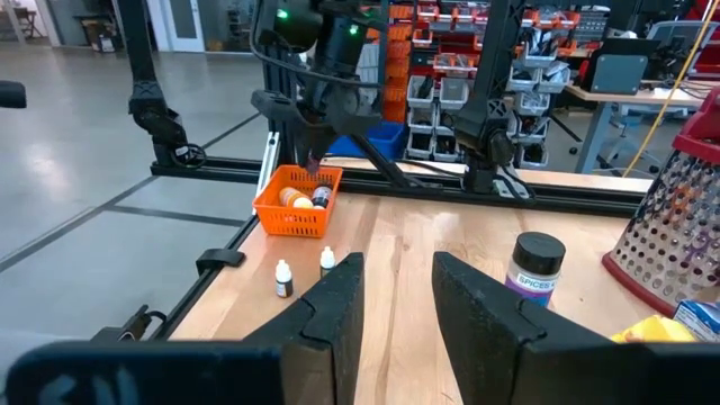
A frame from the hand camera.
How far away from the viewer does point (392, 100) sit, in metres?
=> 2.644 metres
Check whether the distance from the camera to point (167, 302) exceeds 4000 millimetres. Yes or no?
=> no
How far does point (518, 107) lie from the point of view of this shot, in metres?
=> 2.083 metres
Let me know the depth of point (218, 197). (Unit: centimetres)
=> 250.1 centimetres
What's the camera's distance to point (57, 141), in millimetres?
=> 3309 millimetres
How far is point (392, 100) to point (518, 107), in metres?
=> 0.902 metres
